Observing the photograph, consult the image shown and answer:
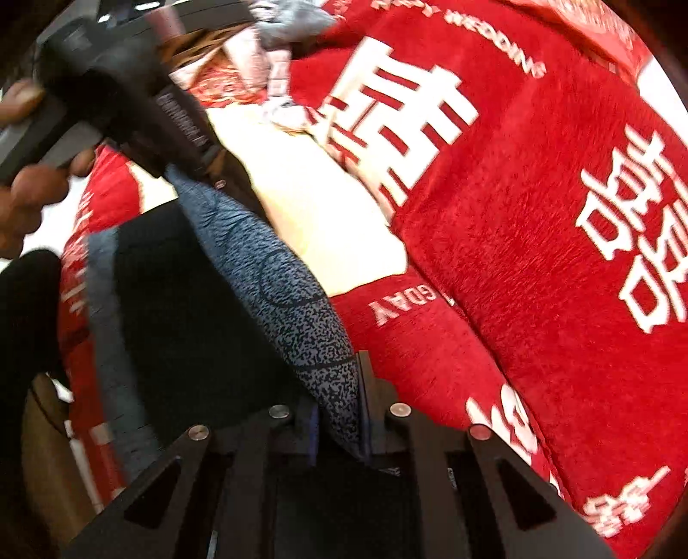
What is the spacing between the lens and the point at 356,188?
0.466 metres

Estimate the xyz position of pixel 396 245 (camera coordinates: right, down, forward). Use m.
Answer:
(0.096, -0.077, 0.420)

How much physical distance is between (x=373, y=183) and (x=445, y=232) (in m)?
0.159

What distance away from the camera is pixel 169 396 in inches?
6.64

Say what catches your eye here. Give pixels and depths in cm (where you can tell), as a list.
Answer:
- red blanket [516,241]: 28.1 cm
- pants [275,275]

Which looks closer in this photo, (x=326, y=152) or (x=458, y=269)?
(x=458, y=269)

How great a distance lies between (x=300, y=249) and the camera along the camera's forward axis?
339mm

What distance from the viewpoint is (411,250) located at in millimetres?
408

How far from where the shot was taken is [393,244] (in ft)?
1.379

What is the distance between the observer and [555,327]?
0.244 metres

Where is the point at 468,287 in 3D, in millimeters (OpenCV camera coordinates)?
(184, -8, 342)

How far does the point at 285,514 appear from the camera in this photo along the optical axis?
0.465 ft

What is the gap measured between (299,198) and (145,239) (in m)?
0.240

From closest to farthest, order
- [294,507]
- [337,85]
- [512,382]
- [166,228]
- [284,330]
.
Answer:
[284,330]
[294,507]
[166,228]
[512,382]
[337,85]

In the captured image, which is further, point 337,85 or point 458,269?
point 337,85

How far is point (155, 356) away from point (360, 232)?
0.329 m

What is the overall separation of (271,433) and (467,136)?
0.424 m

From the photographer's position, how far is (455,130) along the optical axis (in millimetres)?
319
